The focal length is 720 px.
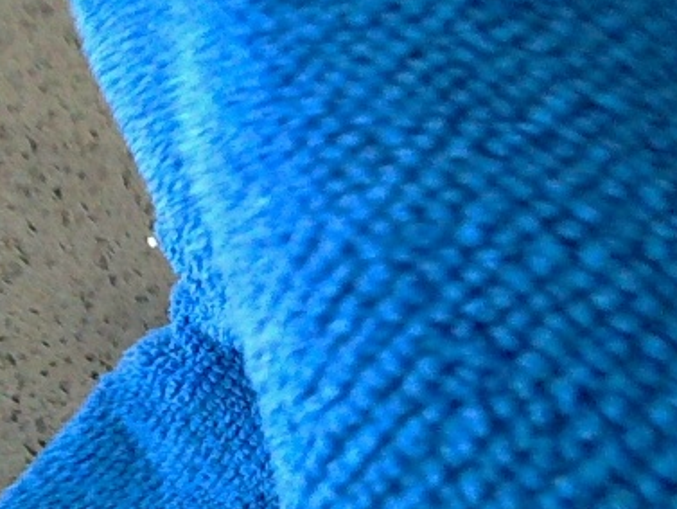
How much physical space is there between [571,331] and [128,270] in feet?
0.34

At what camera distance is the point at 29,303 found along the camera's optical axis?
0.476ft

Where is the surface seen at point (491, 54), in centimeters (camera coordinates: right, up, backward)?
(1.3, 1.7, -6.1)

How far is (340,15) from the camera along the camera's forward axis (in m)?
0.06

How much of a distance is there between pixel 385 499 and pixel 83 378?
99 mm

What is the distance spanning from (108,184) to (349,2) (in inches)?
3.80

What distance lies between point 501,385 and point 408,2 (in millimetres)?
33

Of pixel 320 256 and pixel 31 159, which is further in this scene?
pixel 31 159

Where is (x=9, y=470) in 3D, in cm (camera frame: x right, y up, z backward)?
(-6.4, -4.2, -13.9)

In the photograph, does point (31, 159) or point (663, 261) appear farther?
point (31, 159)

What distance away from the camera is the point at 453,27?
0.201 feet

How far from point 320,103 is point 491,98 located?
0.048 feet

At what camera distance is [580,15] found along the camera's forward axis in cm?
6.1

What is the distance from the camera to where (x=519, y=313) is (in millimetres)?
55

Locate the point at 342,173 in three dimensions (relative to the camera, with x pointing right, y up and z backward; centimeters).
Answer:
(0.0, 0.7, -6.0)

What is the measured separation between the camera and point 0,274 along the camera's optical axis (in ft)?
0.49

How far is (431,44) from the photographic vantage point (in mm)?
61

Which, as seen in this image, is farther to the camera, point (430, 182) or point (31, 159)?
point (31, 159)

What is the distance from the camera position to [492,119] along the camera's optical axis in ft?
0.19

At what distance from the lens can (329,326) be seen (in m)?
0.06

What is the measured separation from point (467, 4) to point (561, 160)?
1.6cm
